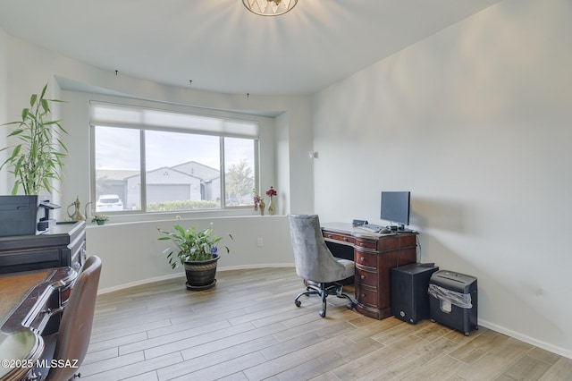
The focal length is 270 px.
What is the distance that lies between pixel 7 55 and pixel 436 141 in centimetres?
448

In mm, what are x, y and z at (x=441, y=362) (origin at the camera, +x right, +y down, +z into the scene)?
(1144, 1269, 1996)

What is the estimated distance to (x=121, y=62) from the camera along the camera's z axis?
329cm

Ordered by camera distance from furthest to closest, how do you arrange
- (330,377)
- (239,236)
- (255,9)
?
(239,236) → (255,9) → (330,377)

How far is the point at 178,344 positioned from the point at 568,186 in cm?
332

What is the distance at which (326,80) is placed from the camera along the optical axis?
406 cm

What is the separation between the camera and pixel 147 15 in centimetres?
243

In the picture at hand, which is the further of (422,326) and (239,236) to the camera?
(239,236)

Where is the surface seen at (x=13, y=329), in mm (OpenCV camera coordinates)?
(-916, 468, 911)

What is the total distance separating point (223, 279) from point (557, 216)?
3680 millimetres

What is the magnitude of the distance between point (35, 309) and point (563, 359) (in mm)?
3275

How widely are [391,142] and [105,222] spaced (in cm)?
390

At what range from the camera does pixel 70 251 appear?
71.9 inches

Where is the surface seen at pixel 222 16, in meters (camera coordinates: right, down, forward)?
(-0.58, -1.59, 2.48)

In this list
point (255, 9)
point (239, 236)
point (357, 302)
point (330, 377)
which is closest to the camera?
point (330, 377)

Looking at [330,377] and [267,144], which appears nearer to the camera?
[330,377]

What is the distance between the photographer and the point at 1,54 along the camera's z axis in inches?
102

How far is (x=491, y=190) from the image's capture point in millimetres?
2441

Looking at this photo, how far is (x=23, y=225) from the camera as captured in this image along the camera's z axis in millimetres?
1759

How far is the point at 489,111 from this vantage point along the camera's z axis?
245 cm

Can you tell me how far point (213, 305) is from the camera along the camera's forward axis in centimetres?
305

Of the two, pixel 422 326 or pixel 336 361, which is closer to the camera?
pixel 336 361

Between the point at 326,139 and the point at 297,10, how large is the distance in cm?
217
